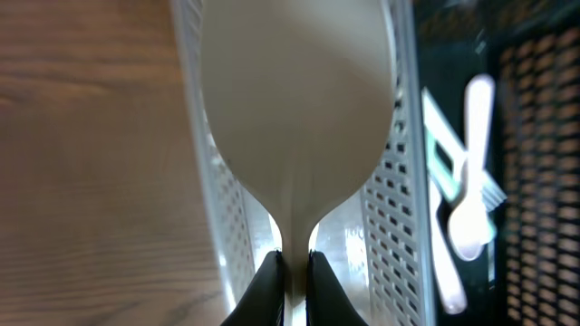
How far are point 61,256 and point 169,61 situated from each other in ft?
0.617

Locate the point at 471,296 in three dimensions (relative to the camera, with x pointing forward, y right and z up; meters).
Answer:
(0.285, 0.175, -0.130)

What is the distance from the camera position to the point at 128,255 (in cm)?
25.1

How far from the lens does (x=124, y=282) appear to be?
0.254 metres

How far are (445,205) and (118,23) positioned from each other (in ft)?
1.041

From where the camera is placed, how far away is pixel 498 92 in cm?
24.7

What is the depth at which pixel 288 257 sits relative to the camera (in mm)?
86

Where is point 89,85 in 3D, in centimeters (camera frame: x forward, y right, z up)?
(23.1, -16.2, 6.2)

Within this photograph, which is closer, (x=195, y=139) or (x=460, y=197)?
(x=195, y=139)

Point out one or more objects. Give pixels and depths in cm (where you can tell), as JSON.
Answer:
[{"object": "white spoon", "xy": [294, 109]}, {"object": "white basket", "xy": [399, 194], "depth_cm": 19.7}]

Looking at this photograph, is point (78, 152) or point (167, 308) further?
point (167, 308)

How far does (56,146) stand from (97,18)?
0.348ft

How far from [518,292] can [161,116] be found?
1.151 feet

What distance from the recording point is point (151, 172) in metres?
0.245

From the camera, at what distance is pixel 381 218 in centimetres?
23.1

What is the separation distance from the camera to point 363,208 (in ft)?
0.863

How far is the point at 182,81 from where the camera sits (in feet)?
0.782

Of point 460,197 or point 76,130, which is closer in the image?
point 76,130
